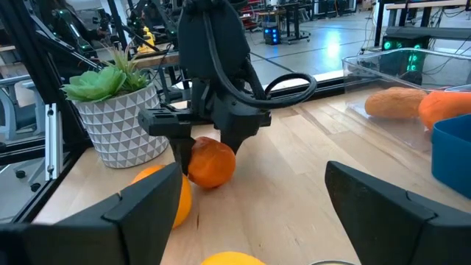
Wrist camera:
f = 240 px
### What's the actual width across the fruit @ (211,166)?
a: 126 millimeters
b: 28 millimeters
c: 59 millimeters
c

### Who's farther from the camera here, the plant pot or the fruit @ (211,166)?
a: the plant pot
b: the fruit
a

